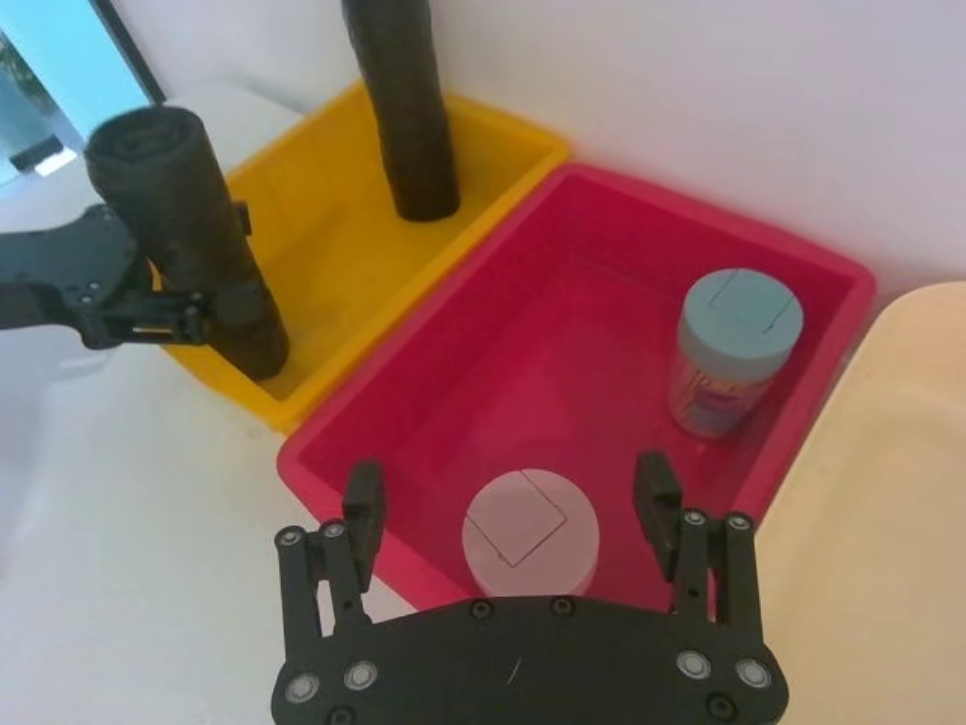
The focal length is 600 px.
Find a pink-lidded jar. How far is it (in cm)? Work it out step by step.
Pixel: (526, 529)
Edge pixels: (462, 534), (598, 530)
Apparent span = sqrt((598 - 462)^2 + (534 - 530)^2) = 136 px
True span ≈ 4.9 cm
Distance from the camera = focal length * true span / apparent span = 600 * 4.9 / 136 = 21.6 cm
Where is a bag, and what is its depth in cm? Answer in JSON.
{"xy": [189, 240], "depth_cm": 25.8}
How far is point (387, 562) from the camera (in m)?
0.225
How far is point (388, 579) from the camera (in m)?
0.223
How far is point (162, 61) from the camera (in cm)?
66.5
